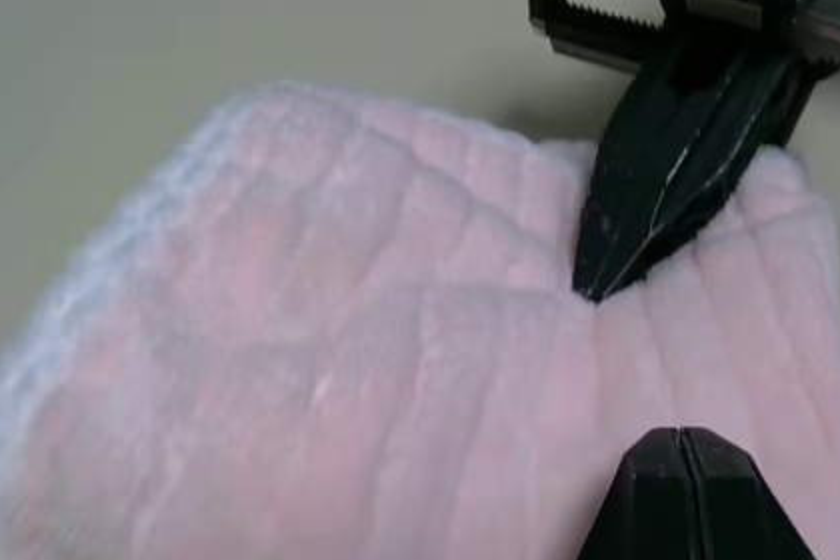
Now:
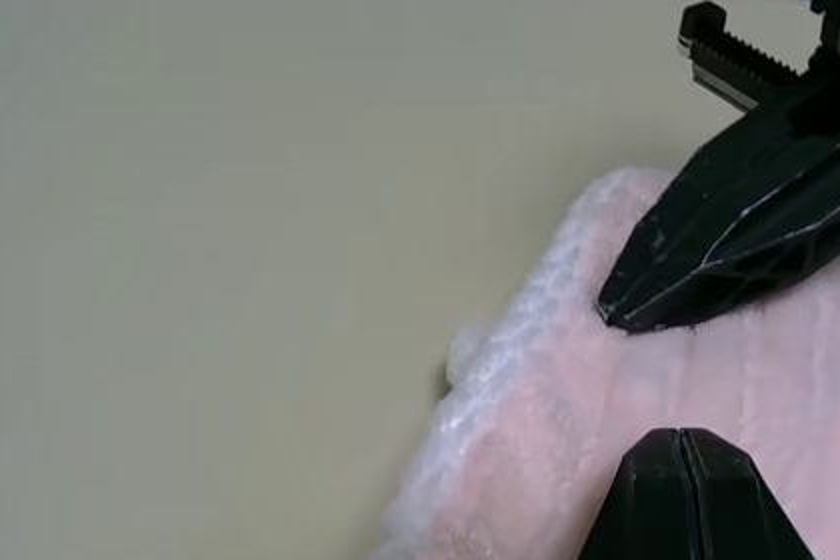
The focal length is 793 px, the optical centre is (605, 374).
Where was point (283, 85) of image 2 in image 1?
out of view
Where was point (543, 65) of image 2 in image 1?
[254, 18]
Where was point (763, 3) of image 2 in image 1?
out of view
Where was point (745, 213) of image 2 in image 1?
moved
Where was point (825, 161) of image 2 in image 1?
moved
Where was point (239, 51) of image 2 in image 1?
out of view
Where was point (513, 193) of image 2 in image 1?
hidden
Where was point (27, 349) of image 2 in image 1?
out of view
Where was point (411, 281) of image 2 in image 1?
hidden
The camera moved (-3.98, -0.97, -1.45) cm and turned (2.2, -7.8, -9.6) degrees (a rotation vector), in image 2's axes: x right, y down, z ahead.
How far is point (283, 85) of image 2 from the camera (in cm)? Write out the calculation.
Match in image 1: out of view, so can't triangulate
Depth by eye ≈ 28.7 cm
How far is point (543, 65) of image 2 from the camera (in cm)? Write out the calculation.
Match in image 1: (254, 18)
Lens distortion: small
Corrected for the turn = (254, 18) rotated by (-2.2, 7.8, 9.6) degrees = (437, 27)
Shift in x = 437 − 543 = -106 px
Pixels from centre = 437 − 605 = -168 px
Depth = (focal length × move right − pixels from centre × move ahead) / shift = (793 × (-3.98) − (-168) × (-1.45)) / (-106) = (-3156.14 − 243.6) / (-106) = -3399.74 / (-106) = 32.1 cm
